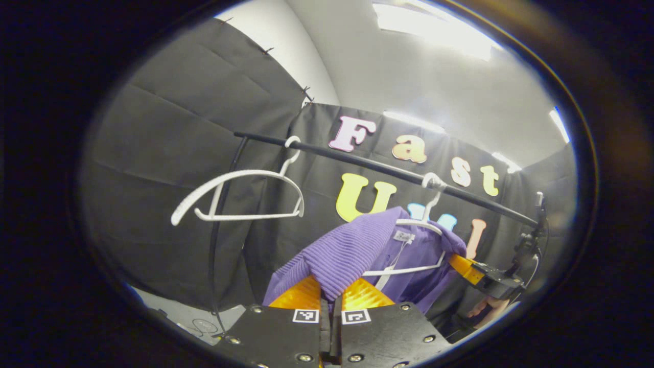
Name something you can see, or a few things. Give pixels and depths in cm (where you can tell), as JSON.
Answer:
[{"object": "empty white hanger", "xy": [239, 196]}, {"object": "black rail", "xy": [383, 169], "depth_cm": 26.8}, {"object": "purple ribbed garment", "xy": [352, 250], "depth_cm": 12.0}]

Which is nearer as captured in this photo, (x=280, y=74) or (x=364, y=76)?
(x=280, y=74)

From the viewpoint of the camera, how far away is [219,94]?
56.6 cm

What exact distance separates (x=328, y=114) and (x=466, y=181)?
3.755 feet

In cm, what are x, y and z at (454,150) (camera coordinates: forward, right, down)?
(88.2, 91.2, -29.7)

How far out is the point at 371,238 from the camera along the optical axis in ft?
0.448

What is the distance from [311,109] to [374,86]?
4.890ft

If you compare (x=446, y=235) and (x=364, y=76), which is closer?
(x=446, y=235)

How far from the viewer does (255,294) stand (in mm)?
765

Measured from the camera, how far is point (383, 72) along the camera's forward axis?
1548 mm

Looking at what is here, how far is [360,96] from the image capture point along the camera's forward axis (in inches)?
91.14

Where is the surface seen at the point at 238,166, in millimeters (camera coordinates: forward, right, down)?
(821, -510, -125)

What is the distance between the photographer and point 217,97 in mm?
567

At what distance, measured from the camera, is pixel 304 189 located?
37.79 inches

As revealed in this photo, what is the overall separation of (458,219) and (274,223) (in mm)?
1096

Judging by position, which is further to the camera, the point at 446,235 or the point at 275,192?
the point at 275,192

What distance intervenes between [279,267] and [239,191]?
54.4 centimetres

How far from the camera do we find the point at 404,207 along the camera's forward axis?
0.823 m
